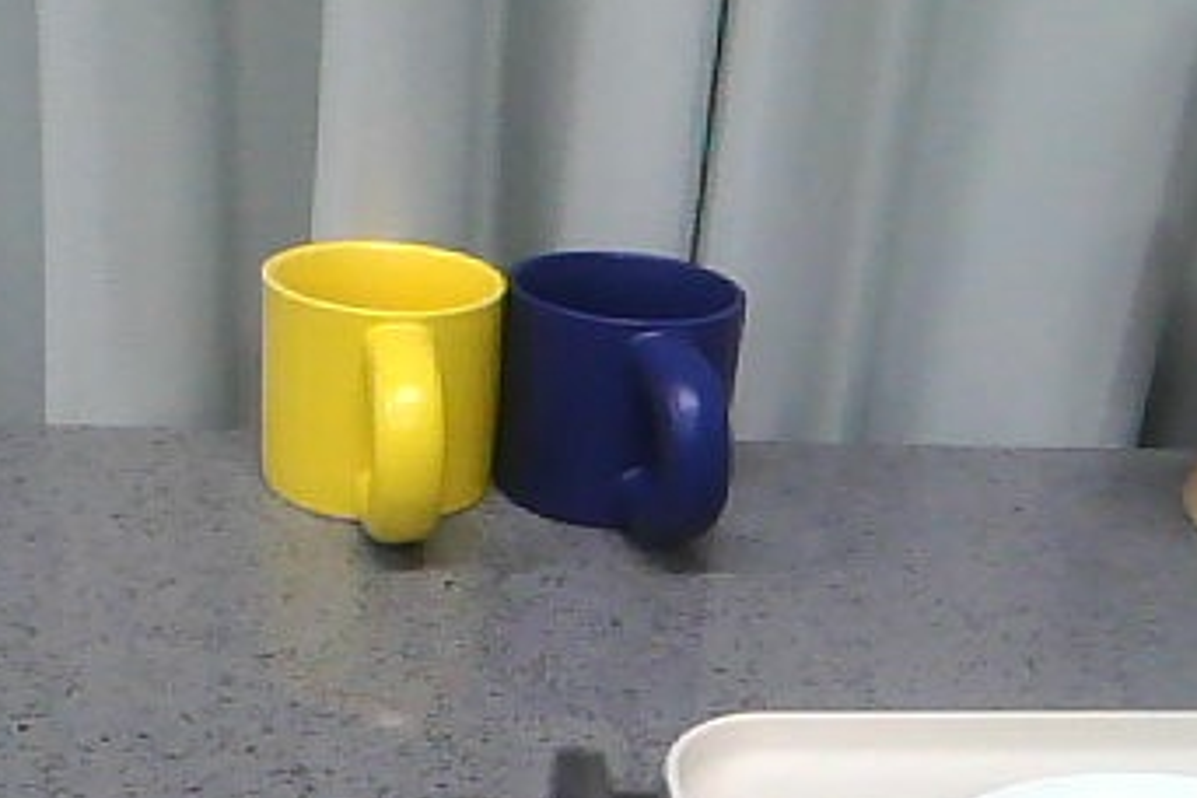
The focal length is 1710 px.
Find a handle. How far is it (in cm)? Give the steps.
Pixel: (404, 502)
Edge pixels: (401, 541), (406, 324)
Size in the image = √((406 - 401)² + (541 - 324)²) = 217 px
Real size ≈ 7.4 cm
Distance from the camera = focal length · real size / size in the image = 1710 · 7.4 / 217 = 58.3 cm
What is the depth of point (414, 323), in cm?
58.4
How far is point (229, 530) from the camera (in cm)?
60.7
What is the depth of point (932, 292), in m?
0.709
